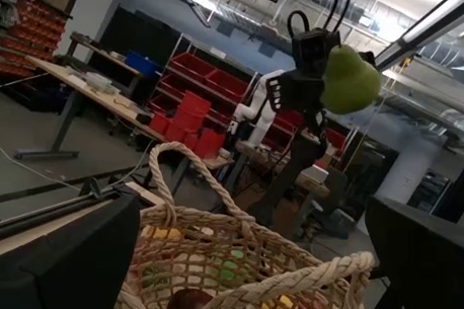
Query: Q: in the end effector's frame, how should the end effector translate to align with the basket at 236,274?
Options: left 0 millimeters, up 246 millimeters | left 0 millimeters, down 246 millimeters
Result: left 0 millimeters, down 246 millimeters
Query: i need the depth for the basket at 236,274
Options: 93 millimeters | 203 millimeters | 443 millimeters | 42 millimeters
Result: 443 millimeters
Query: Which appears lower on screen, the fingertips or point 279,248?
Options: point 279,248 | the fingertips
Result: point 279,248
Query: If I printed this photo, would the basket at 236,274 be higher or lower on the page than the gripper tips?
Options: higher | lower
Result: lower
